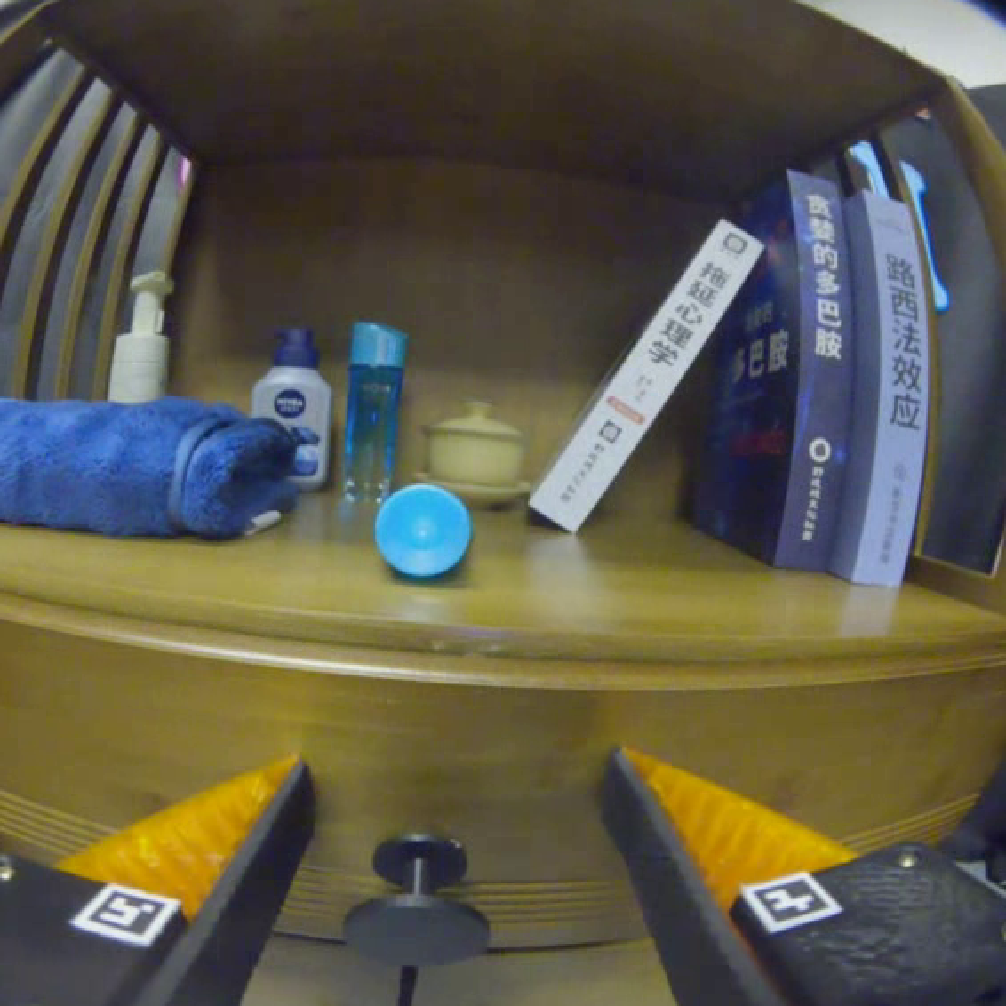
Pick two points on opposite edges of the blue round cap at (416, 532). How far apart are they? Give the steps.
Actual size ≈ 3.1 cm
Opposite edges: (374, 532), (471, 532)
Size in pixels = 471 − 374 = 97 px
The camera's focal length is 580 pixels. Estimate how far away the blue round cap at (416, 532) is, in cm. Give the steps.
Depth = focal length × actual size ÷ size in pixels = 580 × 3.1 ÷ 97 = 18.5 cm
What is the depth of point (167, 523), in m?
0.217
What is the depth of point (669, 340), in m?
0.303
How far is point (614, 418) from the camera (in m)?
0.319
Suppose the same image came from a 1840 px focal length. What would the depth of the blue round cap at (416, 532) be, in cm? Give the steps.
Depth = focal length × actual size ÷ size in pixels = 1840 × 3.1 ÷ 97 = 58.8 cm
